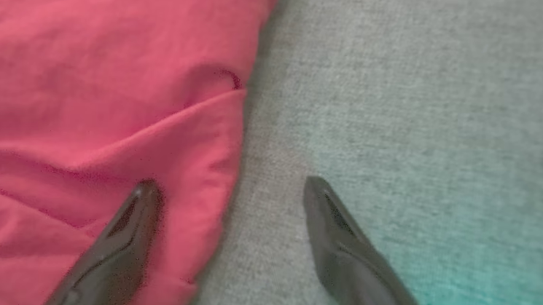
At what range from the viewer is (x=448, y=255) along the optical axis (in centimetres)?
8.5

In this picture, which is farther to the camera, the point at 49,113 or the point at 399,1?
the point at 399,1

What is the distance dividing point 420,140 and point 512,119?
0.073ft

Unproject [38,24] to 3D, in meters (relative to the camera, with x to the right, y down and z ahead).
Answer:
(-0.065, -0.036, 0.093)

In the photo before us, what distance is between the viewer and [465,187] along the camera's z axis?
0.091 metres

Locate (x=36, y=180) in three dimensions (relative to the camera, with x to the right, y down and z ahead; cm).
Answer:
(-6.2, 0.7, 8.8)

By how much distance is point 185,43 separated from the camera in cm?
9.6

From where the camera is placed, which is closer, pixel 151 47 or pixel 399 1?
pixel 151 47

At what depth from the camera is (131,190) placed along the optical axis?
9.2cm

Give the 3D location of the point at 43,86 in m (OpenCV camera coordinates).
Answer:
(-0.061, -0.018, 0.090)

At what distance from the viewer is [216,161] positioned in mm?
94

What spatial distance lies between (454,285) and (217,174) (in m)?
0.060

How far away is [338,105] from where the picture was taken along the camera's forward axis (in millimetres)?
108

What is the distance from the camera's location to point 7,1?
0.098 m

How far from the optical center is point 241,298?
8.7 cm

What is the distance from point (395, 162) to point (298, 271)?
0.038 meters

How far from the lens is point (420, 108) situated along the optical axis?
0.103m

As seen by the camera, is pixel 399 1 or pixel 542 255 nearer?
pixel 542 255

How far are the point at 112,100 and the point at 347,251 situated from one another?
70mm

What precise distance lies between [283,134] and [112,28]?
0.057 m

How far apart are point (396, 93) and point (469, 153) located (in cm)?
2.5
